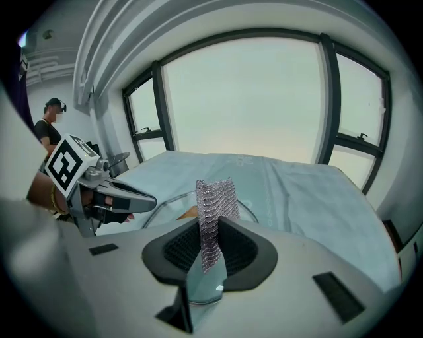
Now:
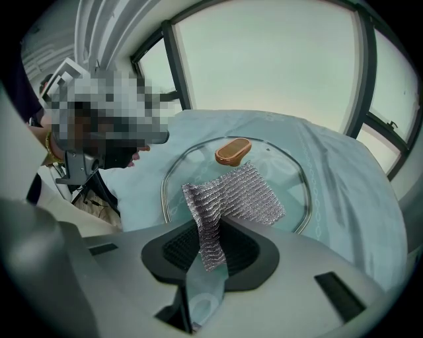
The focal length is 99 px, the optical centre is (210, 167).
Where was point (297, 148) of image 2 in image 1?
[260, 196]
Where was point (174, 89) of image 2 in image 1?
[158, 128]
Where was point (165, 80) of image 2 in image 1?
[151, 118]
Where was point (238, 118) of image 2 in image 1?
[212, 165]
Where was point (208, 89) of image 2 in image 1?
[189, 130]
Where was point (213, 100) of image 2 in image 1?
[193, 141]
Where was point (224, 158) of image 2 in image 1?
hidden
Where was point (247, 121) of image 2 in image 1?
[219, 168]
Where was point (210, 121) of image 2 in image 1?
[186, 169]
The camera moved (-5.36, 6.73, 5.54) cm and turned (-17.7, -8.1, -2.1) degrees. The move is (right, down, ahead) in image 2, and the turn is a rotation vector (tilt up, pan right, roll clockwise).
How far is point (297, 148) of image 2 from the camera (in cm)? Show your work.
Match in image 1: (260, 196)
Lens distortion: too large to triangulate
Depth: about 23.9 cm
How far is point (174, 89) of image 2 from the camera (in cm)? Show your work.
Match in image 1: (158, 128)
Lens distortion: too large to triangulate
Depth: about 104.6 cm
